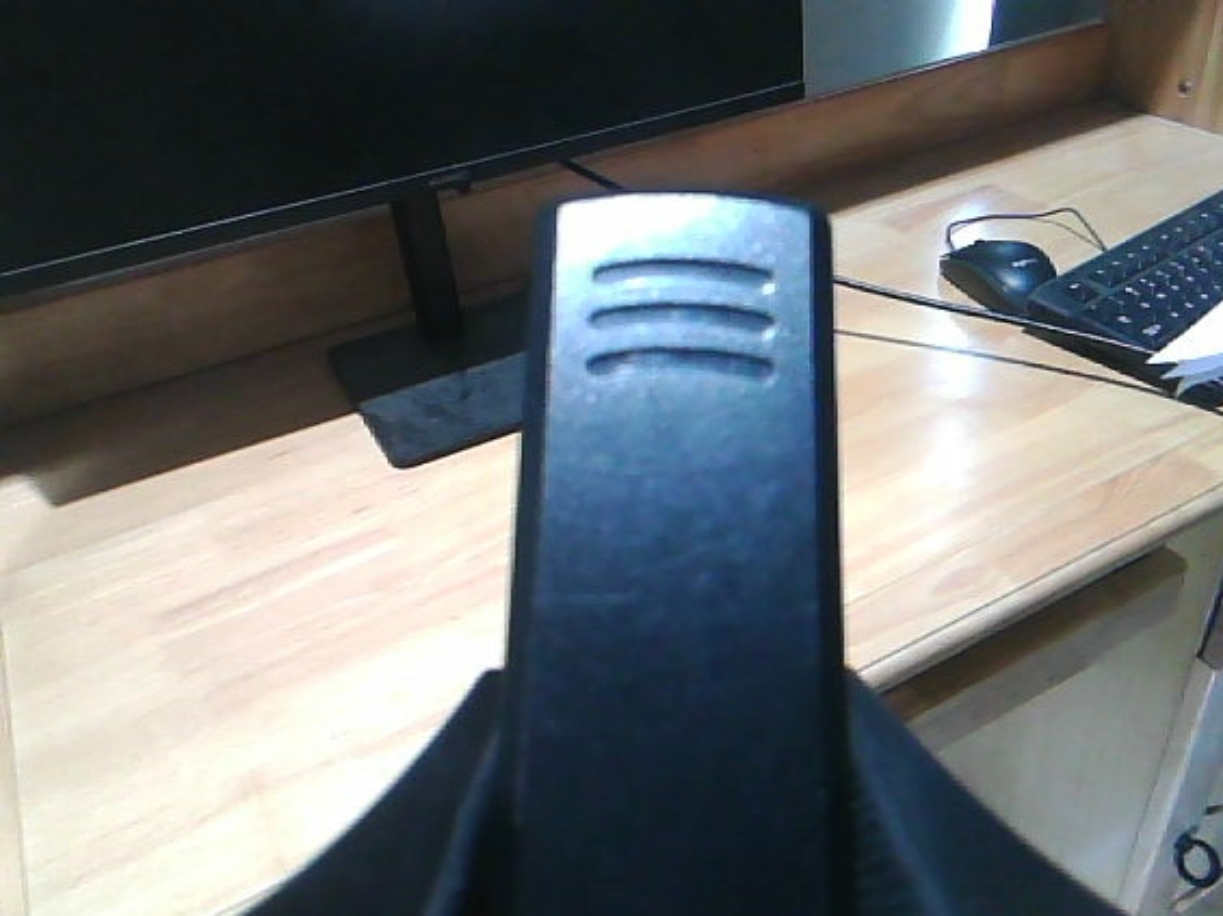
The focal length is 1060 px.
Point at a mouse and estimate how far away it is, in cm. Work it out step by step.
Location: (998, 271)
Opposite edges: (975, 297), (1018, 240)
Apparent span = √((1018 − 975)² + (297 − 240)²) = 71 px
True span ≈ 5.6 cm
Distance = focal length × true span / apparent span = 1060 × 5.6 / 71 = 83.6 cm
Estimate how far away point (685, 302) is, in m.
0.11
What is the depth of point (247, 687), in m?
0.54
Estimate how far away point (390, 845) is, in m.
0.08
